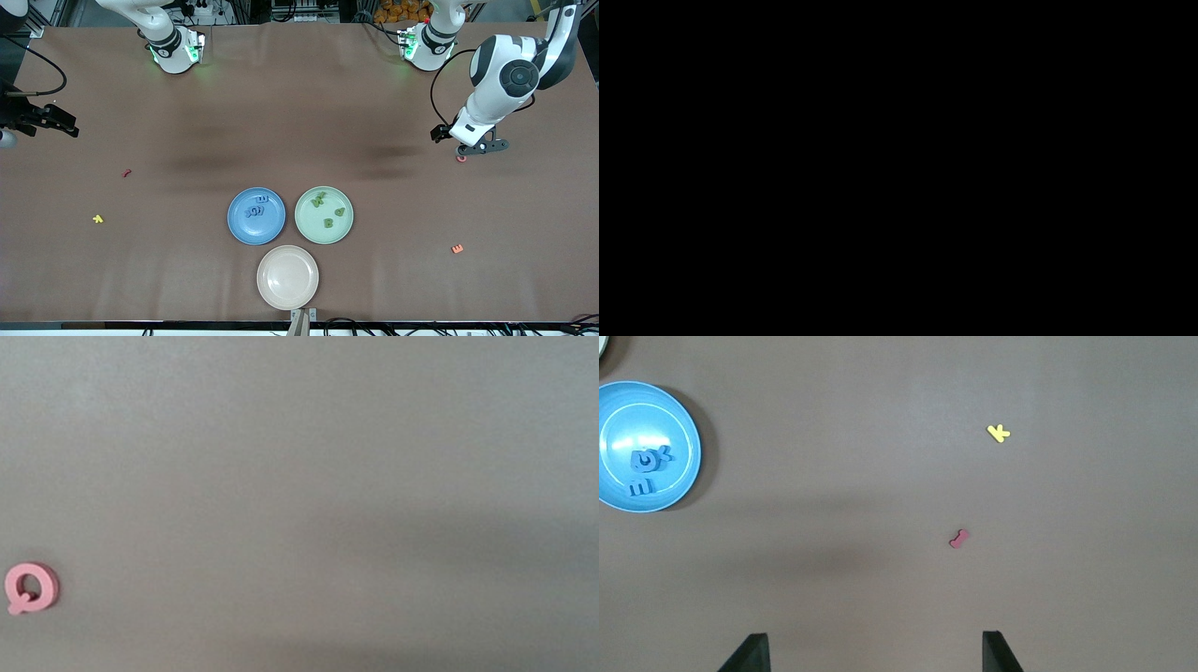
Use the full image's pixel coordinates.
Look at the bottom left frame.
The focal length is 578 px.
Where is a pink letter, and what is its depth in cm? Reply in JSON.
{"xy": [30, 591], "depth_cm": 37.2}
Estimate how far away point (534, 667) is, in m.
0.345
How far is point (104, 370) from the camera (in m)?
0.335
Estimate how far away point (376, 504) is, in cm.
33.4
